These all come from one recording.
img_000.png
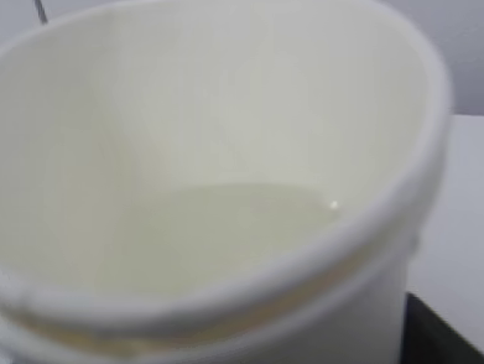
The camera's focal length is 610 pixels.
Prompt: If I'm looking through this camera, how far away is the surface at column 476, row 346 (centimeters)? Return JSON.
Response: {"answer_cm": 19.5}

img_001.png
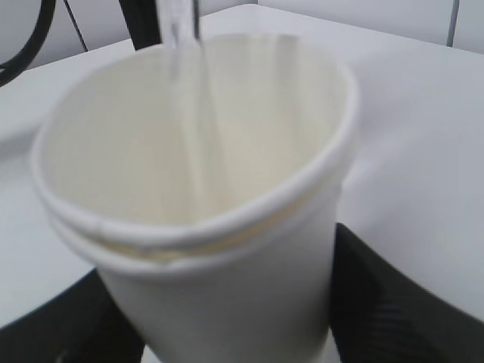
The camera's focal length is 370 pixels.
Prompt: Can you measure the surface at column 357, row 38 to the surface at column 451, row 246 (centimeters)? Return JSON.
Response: {"answer_cm": 34.4}

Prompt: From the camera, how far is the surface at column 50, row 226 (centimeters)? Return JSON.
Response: {"answer_cm": 26.5}

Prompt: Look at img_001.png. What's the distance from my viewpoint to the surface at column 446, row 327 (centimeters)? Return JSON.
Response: {"answer_cm": 6.6}

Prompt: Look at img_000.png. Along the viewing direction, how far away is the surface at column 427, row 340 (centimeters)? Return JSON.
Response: {"answer_cm": 9.0}

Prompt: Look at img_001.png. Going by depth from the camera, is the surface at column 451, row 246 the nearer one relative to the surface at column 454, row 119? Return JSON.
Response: {"answer": true}

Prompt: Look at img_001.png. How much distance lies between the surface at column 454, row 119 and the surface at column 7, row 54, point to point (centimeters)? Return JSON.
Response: {"answer_cm": 63.5}

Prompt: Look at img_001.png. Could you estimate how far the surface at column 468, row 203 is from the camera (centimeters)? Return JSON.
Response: {"answer_cm": 21.5}

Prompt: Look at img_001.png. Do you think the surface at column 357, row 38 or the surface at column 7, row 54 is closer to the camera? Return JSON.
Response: {"answer": "surface at column 357, row 38"}

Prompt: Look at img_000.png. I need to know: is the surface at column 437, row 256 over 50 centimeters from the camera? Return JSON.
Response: {"answer": false}

